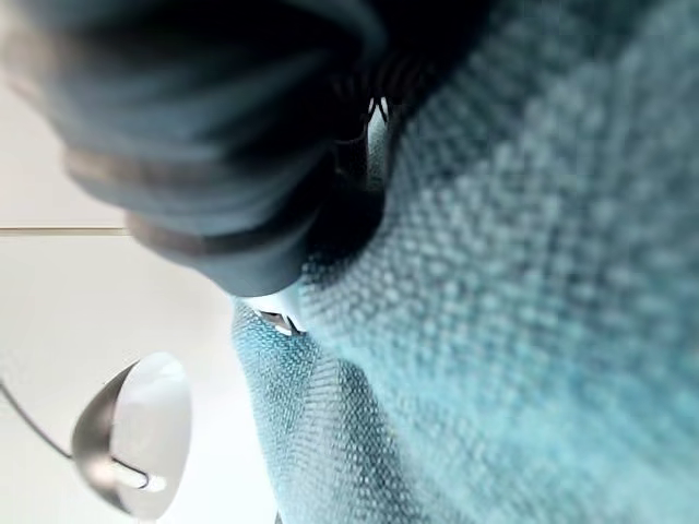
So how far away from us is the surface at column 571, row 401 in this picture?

5.4 cm

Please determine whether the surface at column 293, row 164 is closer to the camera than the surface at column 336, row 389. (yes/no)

yes

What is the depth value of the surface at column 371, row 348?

7.5 cm

